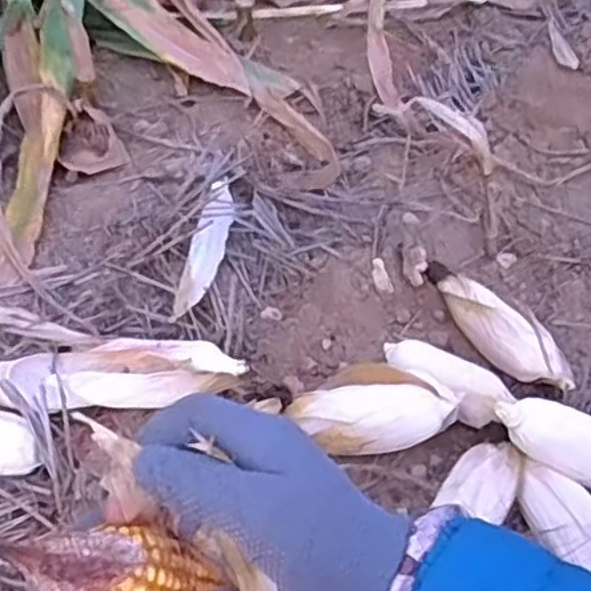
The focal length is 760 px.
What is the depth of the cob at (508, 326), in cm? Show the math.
Edge pixels: (425, 277), (571, 371)
Actual size ~ 21.9 cm
Size in the image = sqrt((571 - 425)**2 + (371 - 277)**2) = 174 px
Distance from the camera = focal length * actual size / size in the image = 760 * 21.9 / 174 = 95.7 cm
